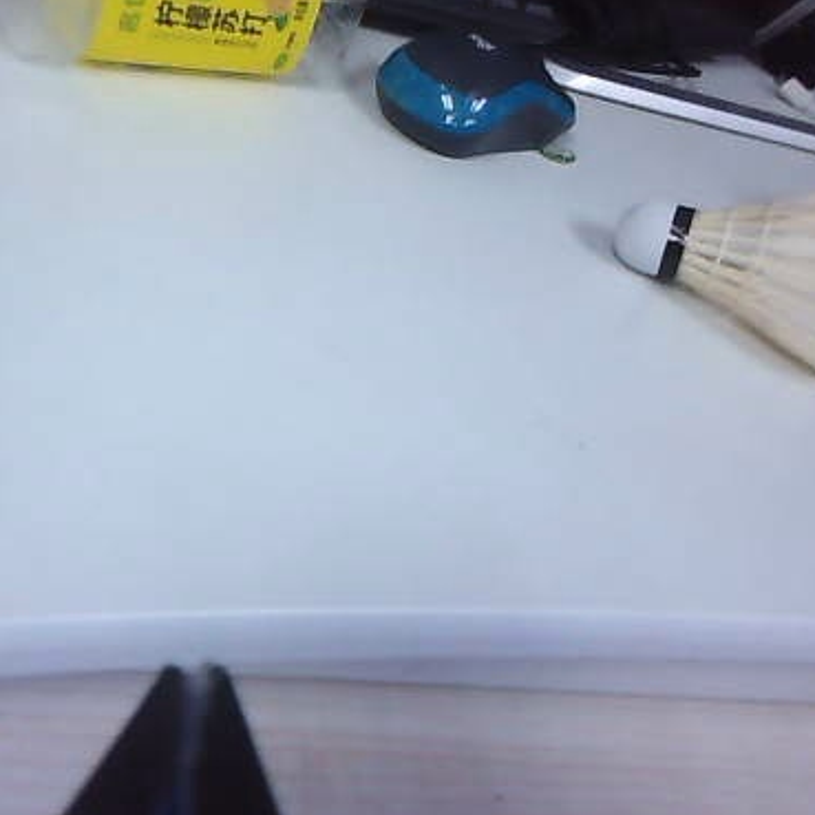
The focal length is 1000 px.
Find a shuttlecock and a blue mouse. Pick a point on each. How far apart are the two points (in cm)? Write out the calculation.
Shuttlecock: pixel (796, 268), depth ≈ 33.3 cm
Blue mouse: pixel (467, 93), depth ≈ 38.0 cm
Gap in the image plane ≈ 12.1 cm
Depth gap = 38.0 - 33.3 = 4.7 cm
Distance = √(gap in the image plane² + depth gap²) = √(12.1² + 4.7²) = 13.0 cm
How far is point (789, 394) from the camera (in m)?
0.335
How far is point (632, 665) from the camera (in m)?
0.263
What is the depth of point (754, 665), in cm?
26.1
